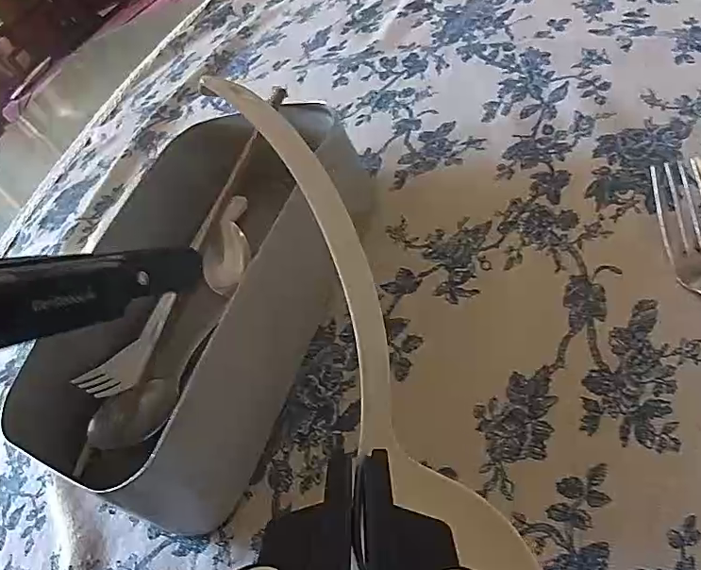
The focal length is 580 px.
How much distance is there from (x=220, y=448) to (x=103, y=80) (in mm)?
674

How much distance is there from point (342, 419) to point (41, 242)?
1.233 ft

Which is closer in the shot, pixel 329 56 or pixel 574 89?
pixel 574 89

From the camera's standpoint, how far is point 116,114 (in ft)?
1.918

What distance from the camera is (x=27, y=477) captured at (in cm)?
28.6

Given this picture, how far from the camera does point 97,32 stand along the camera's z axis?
153.0 cm

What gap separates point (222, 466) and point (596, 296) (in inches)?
6.28

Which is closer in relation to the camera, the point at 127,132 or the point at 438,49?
the point at 438,49

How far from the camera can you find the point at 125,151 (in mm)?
483

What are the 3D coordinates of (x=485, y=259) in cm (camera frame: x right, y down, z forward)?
(5.9, -1.1, 24.9)

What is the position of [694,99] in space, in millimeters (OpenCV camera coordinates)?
(180, -101, 257)

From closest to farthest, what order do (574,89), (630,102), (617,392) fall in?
(617,392), (630,102), (574,89)

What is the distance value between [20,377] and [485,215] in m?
0.238

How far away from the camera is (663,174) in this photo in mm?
236

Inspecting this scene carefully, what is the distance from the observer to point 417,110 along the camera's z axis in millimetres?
342

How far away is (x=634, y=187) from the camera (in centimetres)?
23.8

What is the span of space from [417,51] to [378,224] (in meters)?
0.161

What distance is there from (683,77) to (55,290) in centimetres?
31.6

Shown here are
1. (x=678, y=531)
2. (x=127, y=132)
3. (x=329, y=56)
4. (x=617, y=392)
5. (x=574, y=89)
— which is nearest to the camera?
(x=678, y=531)

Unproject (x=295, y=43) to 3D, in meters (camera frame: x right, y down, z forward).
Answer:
(-0.049, -0.216, 0.487)

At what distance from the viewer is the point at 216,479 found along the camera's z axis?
8.21 inches

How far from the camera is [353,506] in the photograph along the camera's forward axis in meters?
0.102

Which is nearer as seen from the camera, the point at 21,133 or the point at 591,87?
the point at 591,87
